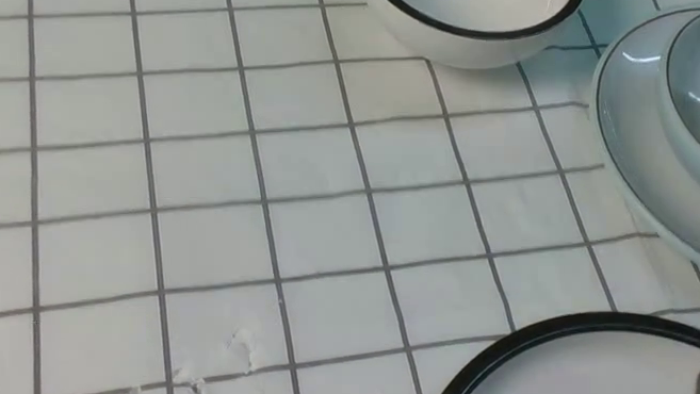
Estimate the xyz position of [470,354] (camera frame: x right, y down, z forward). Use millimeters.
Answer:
(50, 65, 397)

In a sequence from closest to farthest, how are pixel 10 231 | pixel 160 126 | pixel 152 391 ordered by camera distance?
pixel 152 391, pixel 10 231, pixel 160 126

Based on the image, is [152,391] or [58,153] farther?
[58,153]

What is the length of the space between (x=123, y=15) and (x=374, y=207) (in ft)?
0.535

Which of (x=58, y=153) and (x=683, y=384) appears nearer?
(x=683, y=384)

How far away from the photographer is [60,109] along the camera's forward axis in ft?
1.468

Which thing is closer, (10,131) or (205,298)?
(205,298)

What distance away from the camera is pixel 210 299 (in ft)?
1.311

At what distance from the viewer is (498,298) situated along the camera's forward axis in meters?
0.414

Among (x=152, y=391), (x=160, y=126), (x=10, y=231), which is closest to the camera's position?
(x=152, y=391)

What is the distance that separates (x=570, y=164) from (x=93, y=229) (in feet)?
0.729

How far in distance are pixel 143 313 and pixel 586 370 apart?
0.181 m

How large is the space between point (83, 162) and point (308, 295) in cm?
11.8

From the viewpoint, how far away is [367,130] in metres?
0.460

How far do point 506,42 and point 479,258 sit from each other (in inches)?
3.91

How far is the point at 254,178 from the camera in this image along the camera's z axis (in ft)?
1.432

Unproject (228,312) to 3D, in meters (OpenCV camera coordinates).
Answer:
(-0.049, 0.047, 0.396)

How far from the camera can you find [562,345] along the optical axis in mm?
385

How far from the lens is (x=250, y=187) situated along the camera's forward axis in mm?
434

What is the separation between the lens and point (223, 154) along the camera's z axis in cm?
44.2

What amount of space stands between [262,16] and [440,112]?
0.105 meters

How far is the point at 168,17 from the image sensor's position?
0.487m

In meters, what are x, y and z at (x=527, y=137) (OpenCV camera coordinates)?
(0.088, -0.029, 0.468)
